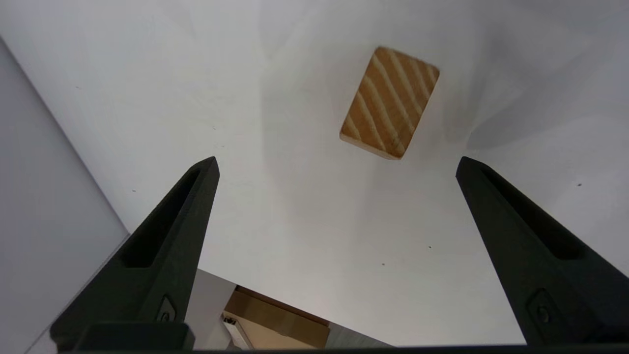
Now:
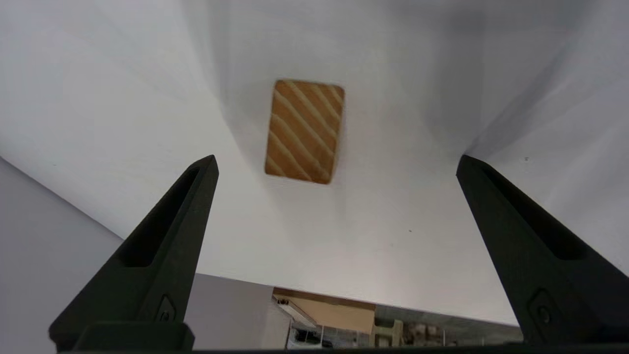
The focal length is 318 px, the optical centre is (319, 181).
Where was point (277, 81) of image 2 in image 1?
[378, 48]
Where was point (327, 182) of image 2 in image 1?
[400, 156]
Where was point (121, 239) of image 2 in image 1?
[103, 197]
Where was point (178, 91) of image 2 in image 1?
[266, 36]
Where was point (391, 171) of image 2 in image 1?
[441, 173]
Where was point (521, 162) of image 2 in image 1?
[571, 188]
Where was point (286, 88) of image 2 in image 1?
[386, 56]
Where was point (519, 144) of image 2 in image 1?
[578, 168]
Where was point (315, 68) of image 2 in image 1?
[420, 44]
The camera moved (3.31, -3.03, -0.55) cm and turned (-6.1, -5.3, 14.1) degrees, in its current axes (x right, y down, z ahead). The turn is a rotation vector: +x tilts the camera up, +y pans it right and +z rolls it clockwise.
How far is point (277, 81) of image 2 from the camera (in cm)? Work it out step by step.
Same point in image 1: (378, 48)
Lens distortion: small
Without the rotation = (378, 48) rotated by (6.1, 5.3, -14.1) degrees = (372, -11)
Disparity in x = 372 - 277 = 95 px
Pixels from centre = 372 - 319 = 53 px
Depth = (focal length * move right - pixels from centre * move ahead) / disparity = (318 * 3.31 - 53 * (-0.55)) / 95 = (1052.58 - (-29.15)) / 95 = 1081.73 / 95 = 11.4 cm
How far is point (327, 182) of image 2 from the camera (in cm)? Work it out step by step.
Same point in image 1: (400, 156)
Lens distortion: small
Without the rotation = (400, 156) rotated by (6.1, 5.3, -14.1) degrees = (420, 97)
Disparity in x = 420 - 327 = 93 px
Pixels from centre = 420 - 319 = 101 px
Depth = (focal length * move right - pixels from centre * move ahead) / disparity = (318 * 3.31 - 101 * (-0.55)) / 93 = (1052.58 - (-55.55)) / 93 = 1108.13 / 93 = 11.9 cm
